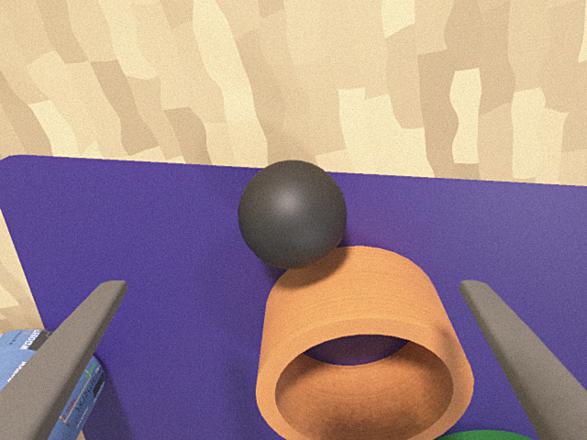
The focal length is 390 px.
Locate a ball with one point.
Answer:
(292,214)

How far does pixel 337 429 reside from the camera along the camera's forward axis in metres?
0.193

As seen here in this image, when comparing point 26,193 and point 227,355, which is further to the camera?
point 227,355

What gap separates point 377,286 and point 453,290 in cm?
6.1

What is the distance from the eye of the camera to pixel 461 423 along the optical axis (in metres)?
0.252

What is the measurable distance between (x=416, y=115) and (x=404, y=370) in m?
0.134

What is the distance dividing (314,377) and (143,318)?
3.90 inches

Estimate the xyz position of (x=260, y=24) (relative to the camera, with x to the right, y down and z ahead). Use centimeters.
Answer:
(-1.2, -7.1, 14.0)

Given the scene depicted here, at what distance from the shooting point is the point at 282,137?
0.161 m

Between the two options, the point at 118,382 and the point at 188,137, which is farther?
the point at 118,382

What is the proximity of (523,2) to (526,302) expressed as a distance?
14.1cm

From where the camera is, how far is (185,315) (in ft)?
0.691

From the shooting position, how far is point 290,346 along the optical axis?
0.153 m

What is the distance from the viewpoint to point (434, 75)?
0.147 m

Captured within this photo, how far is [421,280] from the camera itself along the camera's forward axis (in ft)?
0.588

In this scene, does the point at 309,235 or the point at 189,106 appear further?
the point at 189,106

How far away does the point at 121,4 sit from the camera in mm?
138

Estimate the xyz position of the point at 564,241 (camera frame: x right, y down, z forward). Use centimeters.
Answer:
(12.7, 1.0, 18.2)
